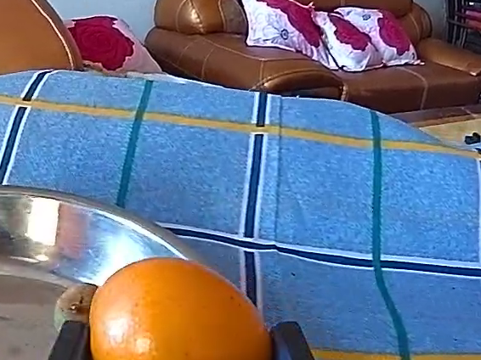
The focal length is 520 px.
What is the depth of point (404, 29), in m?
3.057
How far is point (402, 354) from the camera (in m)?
0.229
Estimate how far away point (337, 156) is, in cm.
31.8
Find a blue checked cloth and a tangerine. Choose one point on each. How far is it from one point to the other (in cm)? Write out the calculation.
Blue checked cloth: at (366, 231), depth ≈ 30.1 cm
Tangerine: at (178, 342), depth ≈ 10.1 cm
Difference in the image plane ≈ 11.5 cm
Depth difference = 30.1 - 10.1 = 20.0 cm
Total distance = √(difference in the image plane² + depth difference²) = √(11.5² + 20.0²) = 23.1 cm
